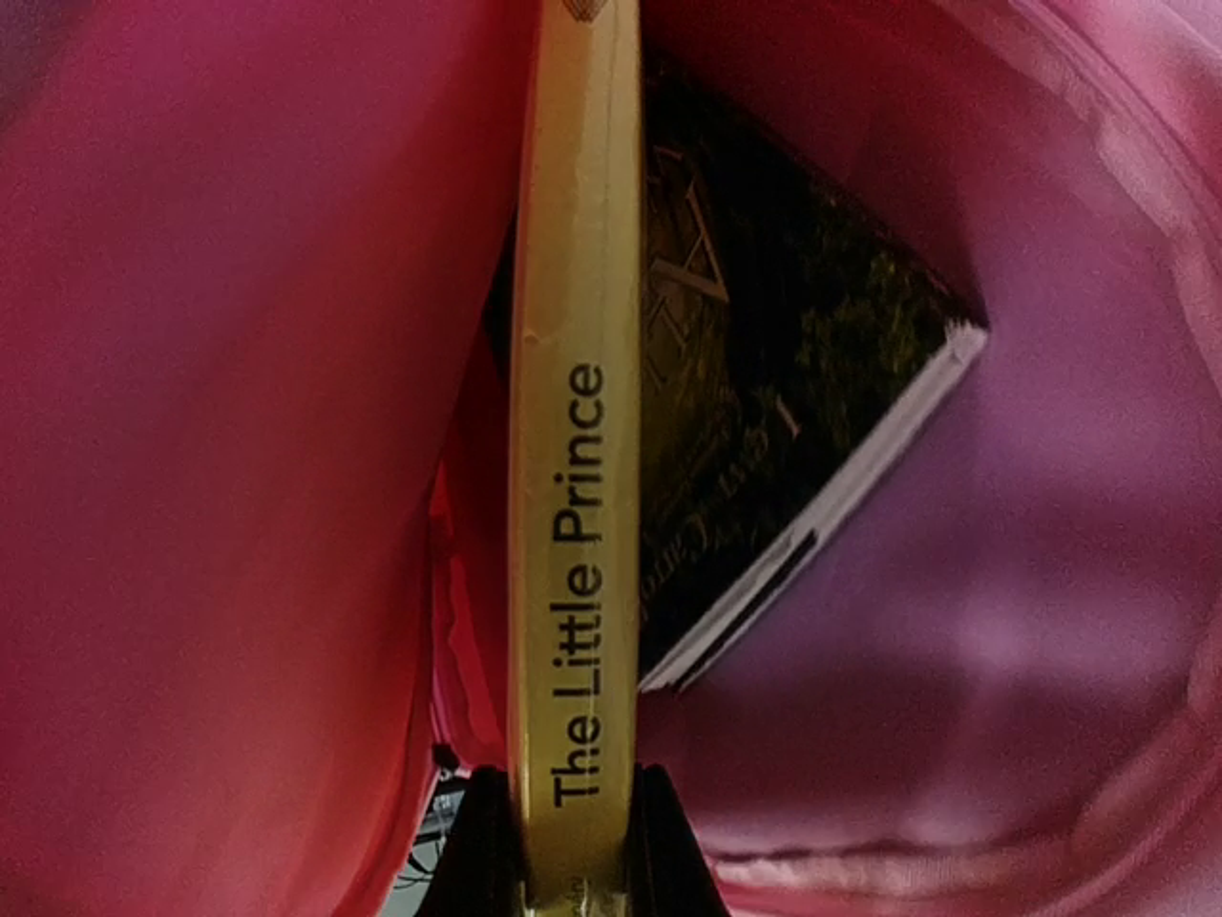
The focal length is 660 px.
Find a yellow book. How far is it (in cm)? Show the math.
Pixel: (573, 478)
Opposite edges: (510, 456), (638, 456)
Apparent size = 638 − 510 = 128 px
Physical size ≈ 1.4 cm
Distance = focal length × physical size ÷ apparent size = 660 × 1.4 ÷ 128 = 7.2 cm
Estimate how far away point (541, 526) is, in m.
0.070
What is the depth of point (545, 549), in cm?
7.0
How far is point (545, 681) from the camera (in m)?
0.070
